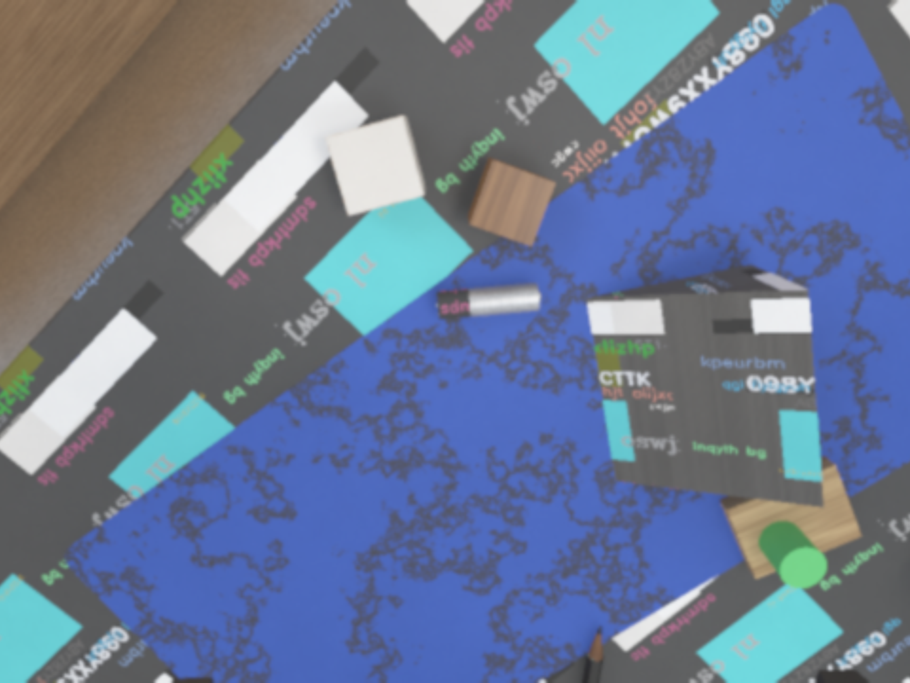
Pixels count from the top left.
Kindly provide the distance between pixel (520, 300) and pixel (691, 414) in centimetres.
about 10 centimeters
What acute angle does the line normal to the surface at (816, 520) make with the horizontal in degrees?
about 90°
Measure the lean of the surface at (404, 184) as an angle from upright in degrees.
about 90°
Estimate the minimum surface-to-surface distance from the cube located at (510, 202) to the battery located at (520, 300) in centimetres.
about 2 centimeters
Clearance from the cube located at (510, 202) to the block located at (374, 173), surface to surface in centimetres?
about 2 centimeters
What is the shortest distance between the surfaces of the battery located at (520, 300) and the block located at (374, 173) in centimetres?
about 5 centimeters
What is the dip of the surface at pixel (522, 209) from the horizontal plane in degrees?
about 0°
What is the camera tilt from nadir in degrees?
about 16°
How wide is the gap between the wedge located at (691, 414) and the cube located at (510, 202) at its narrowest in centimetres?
about 4 centimeters
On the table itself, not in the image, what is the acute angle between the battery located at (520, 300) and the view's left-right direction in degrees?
about 5°
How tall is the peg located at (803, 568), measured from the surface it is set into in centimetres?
about 3 centimeters
